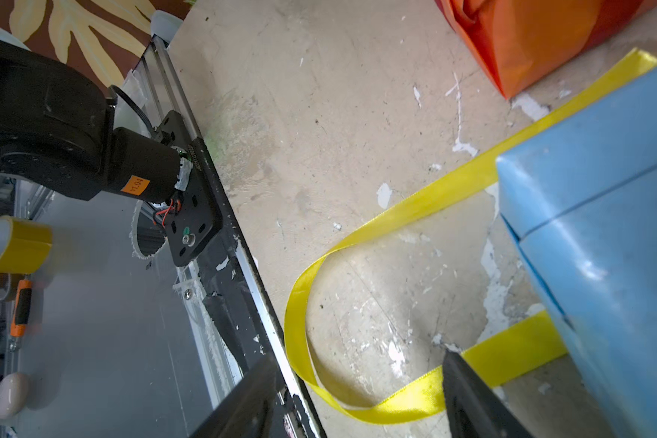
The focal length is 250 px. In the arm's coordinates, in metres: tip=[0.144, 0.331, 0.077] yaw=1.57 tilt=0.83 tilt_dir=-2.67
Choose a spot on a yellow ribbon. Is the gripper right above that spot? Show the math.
Yellow ribbon: at (527, 345)
Spot straight below the gripper: (409, 339)
Gap right in the picture ≈ 0.062 m
Gap up in the picture ≈ 0.002 m
Picture right, in the arm's axes = (cos(yaw), sin(yaw)) = (cos(1.57), sin(1.57)) = (0.001, 1.000)
Picture up, in the arm's axes = (-sin(yaw), cos(yaw)) = (-1.000, 0.001)
Move = gap right * picture right + gap up * picture up = 0.062 * (0.001, 1.000) + 0.002 * (-1.000, 0.001) = (-0.002, 0.062) m
Target = tip + move = (0.144, 0.331) + (-0.002, 0.062) = (0.142, 0.393) m
Length of the move = sqrt((-0.002)^2 + 0.062^2) = 0.062 m
Lined up (within 0.02 m)? 0.062 >= 0.02, so no
